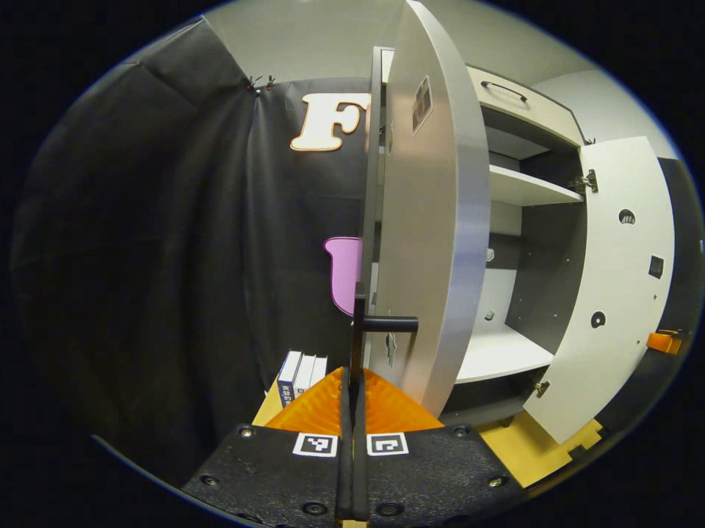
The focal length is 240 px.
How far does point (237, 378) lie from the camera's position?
0.678 metres

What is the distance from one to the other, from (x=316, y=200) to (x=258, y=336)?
0.591 metres

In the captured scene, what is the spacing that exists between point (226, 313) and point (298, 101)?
0.871m

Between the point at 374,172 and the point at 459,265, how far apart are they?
0.247m

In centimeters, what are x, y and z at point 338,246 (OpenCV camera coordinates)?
(-4.4, -6.3, 72.4)

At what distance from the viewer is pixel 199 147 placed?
422 millimetres

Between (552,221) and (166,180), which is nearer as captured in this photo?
(166,180)

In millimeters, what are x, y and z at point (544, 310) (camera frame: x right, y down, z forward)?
(518, 140, 467)

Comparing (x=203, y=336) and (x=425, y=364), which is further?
(x=203, y=336)

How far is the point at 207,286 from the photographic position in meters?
0.576

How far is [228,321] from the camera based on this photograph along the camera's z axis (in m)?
0.663

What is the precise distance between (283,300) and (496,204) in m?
0.768

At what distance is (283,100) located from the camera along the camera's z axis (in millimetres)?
641

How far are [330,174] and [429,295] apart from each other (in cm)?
68.9

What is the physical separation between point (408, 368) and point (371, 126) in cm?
33.2

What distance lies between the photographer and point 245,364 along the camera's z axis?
72.9 cm

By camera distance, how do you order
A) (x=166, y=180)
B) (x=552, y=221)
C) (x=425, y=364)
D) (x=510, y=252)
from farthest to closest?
(x=510, y=252)
(x=552, y=221)
(x=166, y=180)
(x=425, y=364)

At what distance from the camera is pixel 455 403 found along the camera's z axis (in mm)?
488

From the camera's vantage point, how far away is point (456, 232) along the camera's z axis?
0.079 m

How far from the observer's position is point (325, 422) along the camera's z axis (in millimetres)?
72

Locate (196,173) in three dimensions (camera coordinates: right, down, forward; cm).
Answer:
(-38.1, -25.3, 44.2)

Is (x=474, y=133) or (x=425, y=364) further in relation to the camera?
(x=425, y=364)

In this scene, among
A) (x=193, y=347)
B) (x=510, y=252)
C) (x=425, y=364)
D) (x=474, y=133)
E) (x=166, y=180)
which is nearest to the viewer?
(x=474, y=133)
